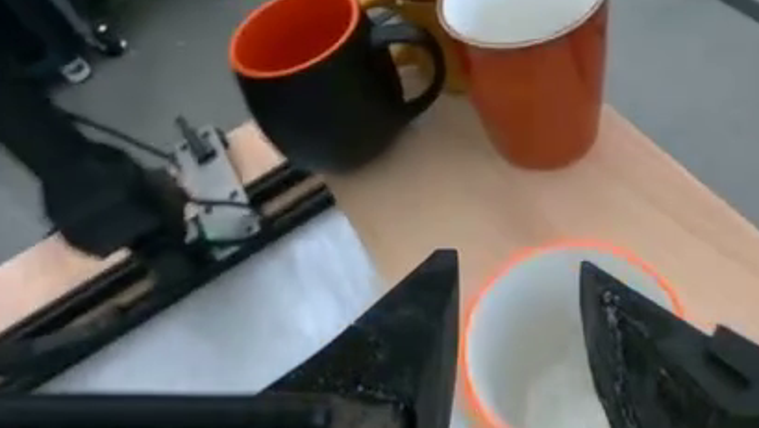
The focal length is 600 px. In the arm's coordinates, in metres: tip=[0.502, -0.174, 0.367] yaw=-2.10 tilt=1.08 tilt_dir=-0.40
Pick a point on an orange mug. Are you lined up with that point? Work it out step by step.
Orange mug: at (521, 6)
Going straight down, the gripper lands: below the image
Gap right in the image ≈ 0.002 m
Gap up in the image ≈ 0.218 m
Image right, in the arm's axes = (cos(yaw), sin(yaw)) = (cos(-2.10), sin(-2.10)) = (-0.505, -0.863)
Image up, in the arm's axes = (-sin(yaw), cos(yaw)) = (0.863, -0.505)
Move = gap right × image right + gap up × image up = 0.002 × (-0.505, -0.863) + 0.218 × (0.863, -0.505) = (0.187, -0.112) m
New position = tip + move = (0.502, -0.174) + (0.187, -0.112) = (0.689, -0.286) m
Length of the move = √(0.187² + (-0.112)²) = 0.218 m
Lined up (within 0.02 m)? 0.218 ≥ 0.02, so no
